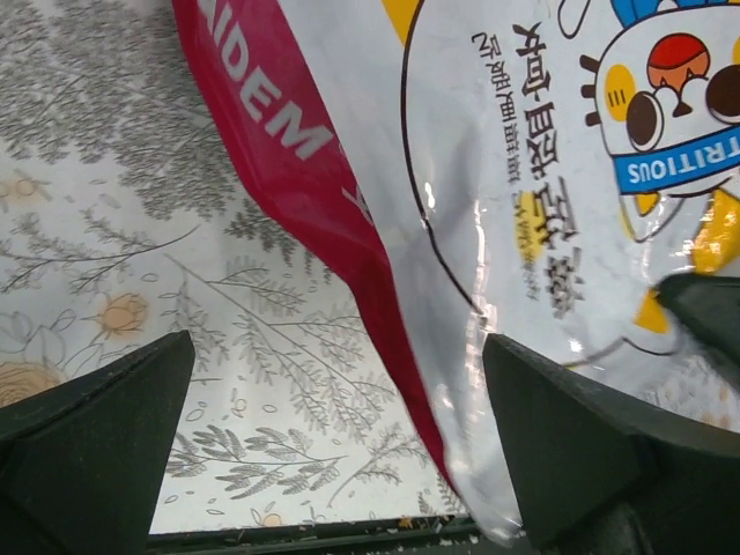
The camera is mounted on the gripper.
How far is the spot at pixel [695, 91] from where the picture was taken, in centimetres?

around 20.3 cm

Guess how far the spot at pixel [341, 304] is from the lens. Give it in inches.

around 11.3 in

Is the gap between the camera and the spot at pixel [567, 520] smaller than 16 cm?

yep

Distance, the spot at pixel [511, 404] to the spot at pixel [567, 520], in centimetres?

around 3.5 cm

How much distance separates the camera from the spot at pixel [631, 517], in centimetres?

around 7.5 cm

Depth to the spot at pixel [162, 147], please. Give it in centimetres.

around 23.4 cm

